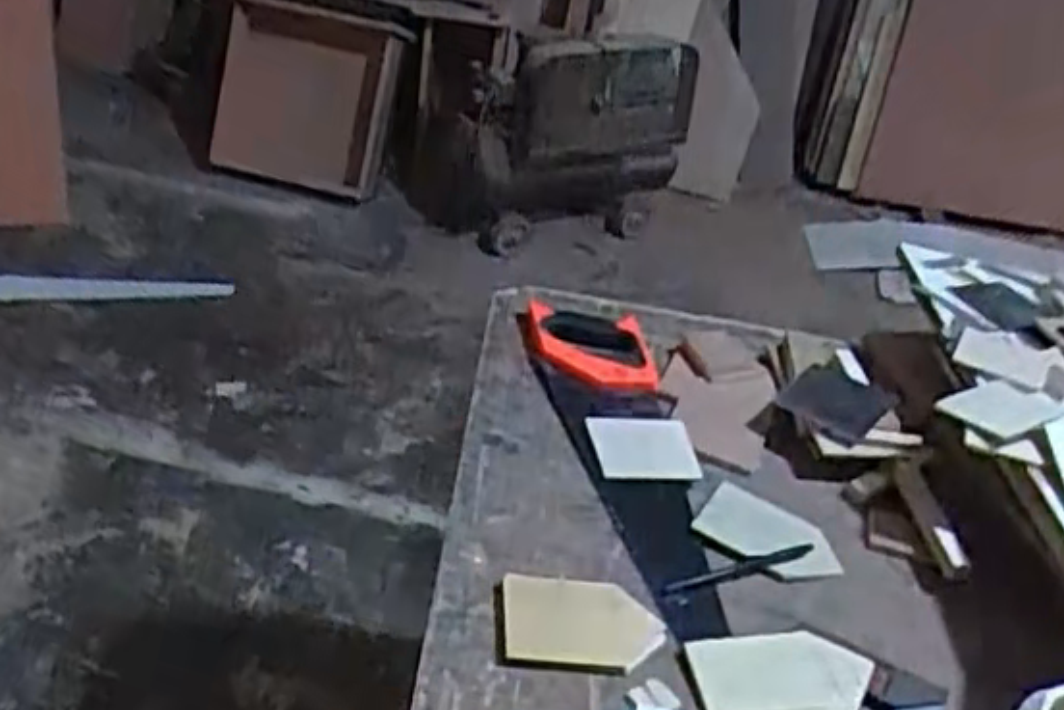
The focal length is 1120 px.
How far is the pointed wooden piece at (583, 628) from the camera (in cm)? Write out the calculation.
Opposite edges: (500, 613), (667, 629)
Actual size ≈ 13.0 cm
Apparent size = √((667 - 500)² + (629 - 613)²) = 168 px
Distance = focal length × actual size / apparent size = 1120 × 13.0 / 168 = 86.7 cm
